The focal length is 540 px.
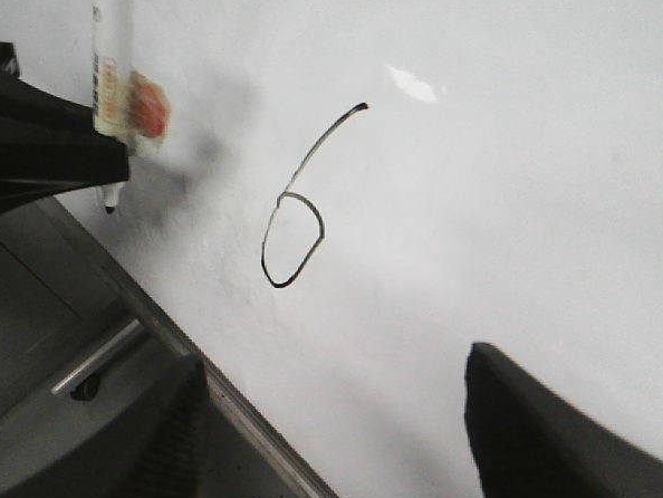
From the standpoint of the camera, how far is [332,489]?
0.288 m

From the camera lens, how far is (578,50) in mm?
185

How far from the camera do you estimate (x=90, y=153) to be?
0.814 feet

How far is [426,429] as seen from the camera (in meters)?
0.245

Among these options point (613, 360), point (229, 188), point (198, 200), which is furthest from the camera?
point (198, 200)

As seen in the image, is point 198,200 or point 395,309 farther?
point 198,200

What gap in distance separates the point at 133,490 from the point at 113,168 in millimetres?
209

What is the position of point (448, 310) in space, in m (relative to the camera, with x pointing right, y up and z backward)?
(0.049, -0.026, -0.230)

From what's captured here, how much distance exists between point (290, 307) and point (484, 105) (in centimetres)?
14.6

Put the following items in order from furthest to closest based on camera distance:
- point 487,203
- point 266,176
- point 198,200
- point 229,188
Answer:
1. point 198,200
2. point 229,188
3. point 266,176
4. point 487,203

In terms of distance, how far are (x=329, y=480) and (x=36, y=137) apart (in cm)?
21.6

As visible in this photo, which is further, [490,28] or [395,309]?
[395,309]

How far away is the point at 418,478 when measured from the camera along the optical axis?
25.2 centimetres

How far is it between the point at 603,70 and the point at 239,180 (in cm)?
19.2

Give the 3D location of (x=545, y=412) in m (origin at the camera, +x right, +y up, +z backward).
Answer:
(0.033, -0.025, -0.085)

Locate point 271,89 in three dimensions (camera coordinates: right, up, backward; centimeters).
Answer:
(-3.1, 8.2, -28.3)

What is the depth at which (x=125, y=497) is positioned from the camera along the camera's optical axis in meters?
0.072

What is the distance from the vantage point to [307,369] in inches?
11.46

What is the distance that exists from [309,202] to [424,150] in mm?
71

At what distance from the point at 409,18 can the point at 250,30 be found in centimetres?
9.8

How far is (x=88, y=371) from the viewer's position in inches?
57.31

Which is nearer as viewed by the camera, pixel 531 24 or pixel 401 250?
pixel 531 24

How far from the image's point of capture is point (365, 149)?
24.8 cm
